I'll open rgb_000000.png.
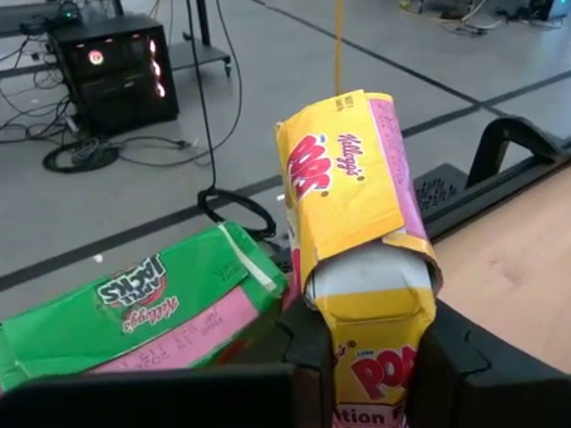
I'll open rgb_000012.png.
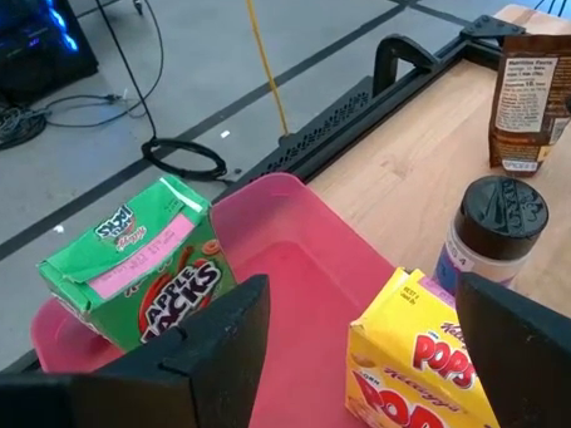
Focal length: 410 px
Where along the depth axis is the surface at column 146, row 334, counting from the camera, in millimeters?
218 millimetres

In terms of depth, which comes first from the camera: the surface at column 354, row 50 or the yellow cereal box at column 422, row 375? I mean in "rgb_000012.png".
The yellow cereal box at column 422, row 375

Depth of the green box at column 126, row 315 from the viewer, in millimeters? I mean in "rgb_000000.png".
118 millimetres

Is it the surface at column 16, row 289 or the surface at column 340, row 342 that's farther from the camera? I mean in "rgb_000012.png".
The surface at column 16, row 289

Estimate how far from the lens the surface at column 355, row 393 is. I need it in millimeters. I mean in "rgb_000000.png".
80 millimetres

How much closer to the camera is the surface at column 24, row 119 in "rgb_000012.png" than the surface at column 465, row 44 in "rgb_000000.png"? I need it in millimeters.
1289 millimetres

